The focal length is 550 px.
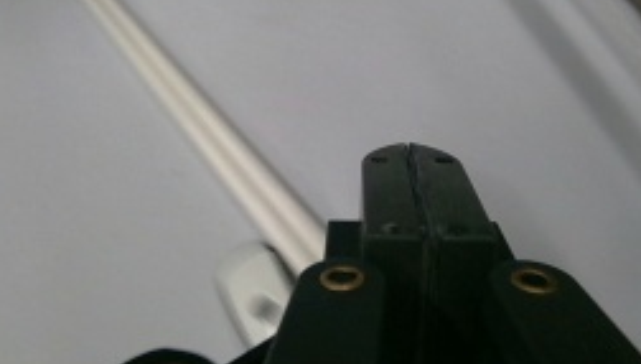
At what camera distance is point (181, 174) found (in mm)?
170

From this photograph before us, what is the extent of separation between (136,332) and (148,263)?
0.061 ft

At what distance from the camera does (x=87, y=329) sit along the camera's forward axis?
15.8 centimetres

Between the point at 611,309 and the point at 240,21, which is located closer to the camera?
the point at 611,309

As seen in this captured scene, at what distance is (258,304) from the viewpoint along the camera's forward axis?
0.488ft

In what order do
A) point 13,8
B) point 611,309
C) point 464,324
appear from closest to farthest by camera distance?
point 464,324
point 611,309
point 13,8

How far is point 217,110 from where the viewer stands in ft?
0.576

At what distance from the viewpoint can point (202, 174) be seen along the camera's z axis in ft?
0.553

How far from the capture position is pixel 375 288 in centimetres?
6.6

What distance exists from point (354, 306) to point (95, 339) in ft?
0.386

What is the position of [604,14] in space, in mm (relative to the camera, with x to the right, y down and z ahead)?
(87, -52, 162)

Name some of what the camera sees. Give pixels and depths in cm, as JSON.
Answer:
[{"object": "chopsticks", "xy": [192, 110], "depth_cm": 17.7}]

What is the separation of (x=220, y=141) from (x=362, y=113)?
45 millimetres

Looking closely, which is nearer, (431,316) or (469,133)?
(431,316)

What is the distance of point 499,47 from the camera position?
16.5cm

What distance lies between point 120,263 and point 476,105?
11.3cm

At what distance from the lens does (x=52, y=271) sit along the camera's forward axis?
0.166 meters

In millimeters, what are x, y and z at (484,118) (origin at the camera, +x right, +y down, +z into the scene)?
(48, -19, 158)
